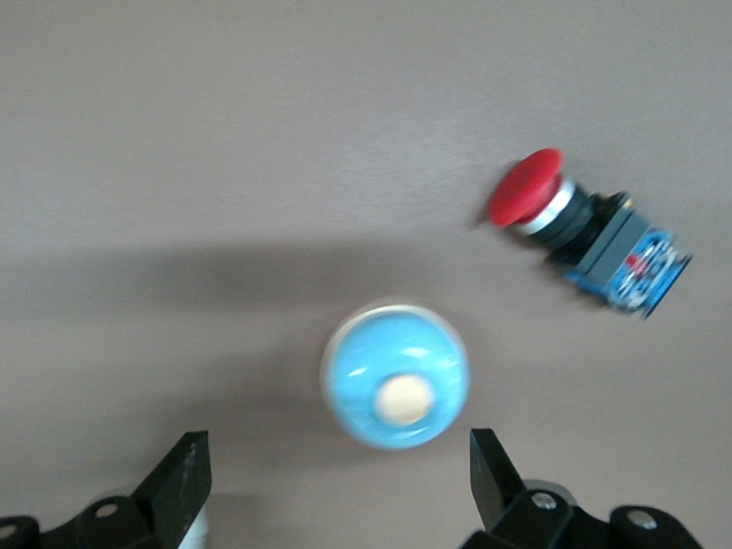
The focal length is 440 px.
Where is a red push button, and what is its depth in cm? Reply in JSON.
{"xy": [571, 223], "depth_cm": 17.3}
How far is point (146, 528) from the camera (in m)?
0.093
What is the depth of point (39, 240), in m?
0.195
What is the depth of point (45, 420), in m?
0.204
